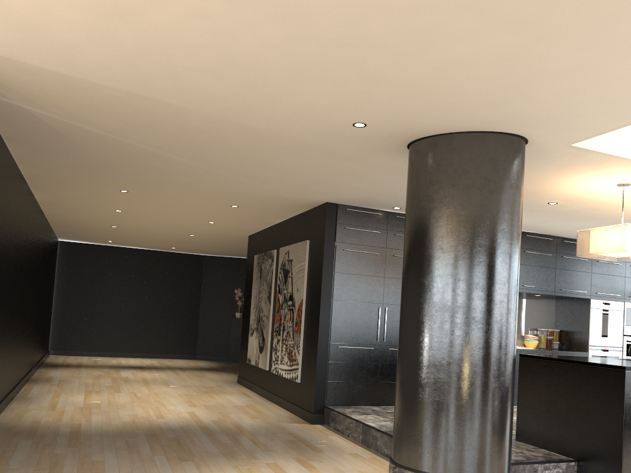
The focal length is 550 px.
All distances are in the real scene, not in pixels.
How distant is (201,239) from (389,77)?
8.51 metres

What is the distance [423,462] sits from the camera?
12.8ft

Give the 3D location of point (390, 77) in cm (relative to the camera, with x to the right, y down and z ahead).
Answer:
(44, -93, 335)

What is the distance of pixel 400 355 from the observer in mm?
4229

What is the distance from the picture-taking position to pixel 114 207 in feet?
27.2

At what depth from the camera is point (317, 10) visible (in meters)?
2.71

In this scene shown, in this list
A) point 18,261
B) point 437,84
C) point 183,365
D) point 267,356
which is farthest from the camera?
point 183,365

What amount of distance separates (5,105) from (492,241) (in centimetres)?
376

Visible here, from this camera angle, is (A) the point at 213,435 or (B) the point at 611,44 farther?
(A) the point at 213,435

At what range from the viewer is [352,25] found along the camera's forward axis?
2.82 metres

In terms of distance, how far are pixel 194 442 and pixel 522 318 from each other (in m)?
5.71

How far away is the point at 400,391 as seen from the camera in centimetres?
416

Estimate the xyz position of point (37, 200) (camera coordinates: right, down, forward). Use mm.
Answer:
(-4055, -518, 8149)

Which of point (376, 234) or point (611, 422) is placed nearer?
point (611, 422)

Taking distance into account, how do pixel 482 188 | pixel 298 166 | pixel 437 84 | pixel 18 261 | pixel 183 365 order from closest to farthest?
pixel 437 84, pixel 482 188, pixel 298 166, pixel 18 261, pixel 183 365

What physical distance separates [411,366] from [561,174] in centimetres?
238

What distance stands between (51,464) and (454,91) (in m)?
4.06

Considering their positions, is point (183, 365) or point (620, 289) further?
point (183, 365)

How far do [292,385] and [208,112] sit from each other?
4.33 meters

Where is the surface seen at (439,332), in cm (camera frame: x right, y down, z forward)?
(91, 70, 400)

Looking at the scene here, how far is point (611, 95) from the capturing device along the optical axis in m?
3.39

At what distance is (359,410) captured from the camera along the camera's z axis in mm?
6462

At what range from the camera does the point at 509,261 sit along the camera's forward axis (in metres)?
4.03
